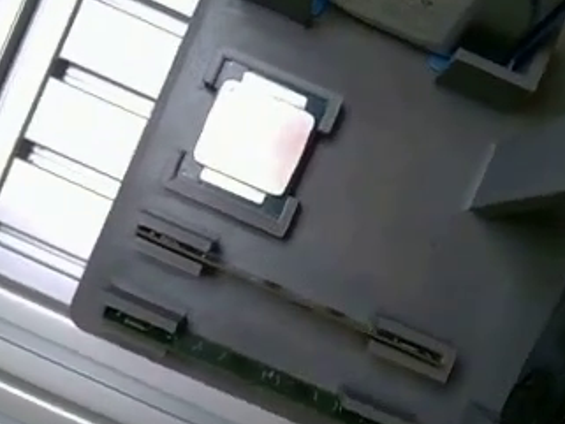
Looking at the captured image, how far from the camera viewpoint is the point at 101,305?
0.28 metres

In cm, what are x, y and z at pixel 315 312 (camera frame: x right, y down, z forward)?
(1.5, 4.4, 30.3)

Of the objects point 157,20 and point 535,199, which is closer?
point 535,199

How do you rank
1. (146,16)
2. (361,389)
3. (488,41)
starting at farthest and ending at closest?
(146,16) > (361,389) > (488,41)

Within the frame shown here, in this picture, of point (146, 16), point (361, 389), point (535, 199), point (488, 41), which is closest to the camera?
point (535, 199)

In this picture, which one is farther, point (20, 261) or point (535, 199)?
point (20, 261)

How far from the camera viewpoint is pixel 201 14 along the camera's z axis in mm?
312

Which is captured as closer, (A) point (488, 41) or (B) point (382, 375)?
(A) point (488, 41)

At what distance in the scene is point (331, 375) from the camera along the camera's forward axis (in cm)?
30.2

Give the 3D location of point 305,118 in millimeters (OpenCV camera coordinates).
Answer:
(9, -38, 294)

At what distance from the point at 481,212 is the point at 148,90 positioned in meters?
0.16

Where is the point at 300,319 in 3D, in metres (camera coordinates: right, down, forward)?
(0.008, 0.047, 0.303)

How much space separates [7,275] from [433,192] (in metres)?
0.20

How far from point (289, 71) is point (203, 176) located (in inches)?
2.38

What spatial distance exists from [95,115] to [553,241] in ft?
0.69

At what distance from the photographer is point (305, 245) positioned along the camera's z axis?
30.4 cm

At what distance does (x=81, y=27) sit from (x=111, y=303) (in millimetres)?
128

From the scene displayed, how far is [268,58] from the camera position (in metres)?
0.31

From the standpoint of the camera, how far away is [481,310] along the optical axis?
30.3cm

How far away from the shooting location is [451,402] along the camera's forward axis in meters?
0.30

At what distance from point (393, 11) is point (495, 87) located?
50mm

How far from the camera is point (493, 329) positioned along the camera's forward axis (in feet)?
0.99

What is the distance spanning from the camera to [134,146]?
1.029ft
